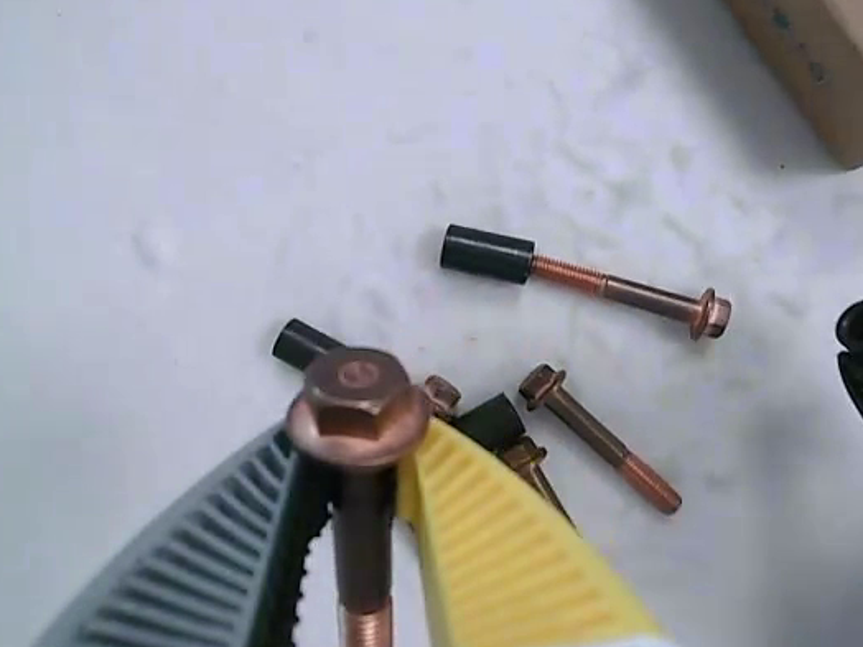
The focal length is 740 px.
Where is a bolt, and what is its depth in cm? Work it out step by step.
Position in the image: (542, 387)
Endpoints: (530, 373), (670, 513)
Apparent size = sqrt((670 - 530)**2 + (513 - 373)**2) = 198 px
Real size ~ 7.3 cm
Depth = focal length * real size / apparent size = 740 * 7.3 / 198 = 27.3 cm
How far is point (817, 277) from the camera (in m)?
0.283
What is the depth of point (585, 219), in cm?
29.8
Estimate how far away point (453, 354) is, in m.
0.301
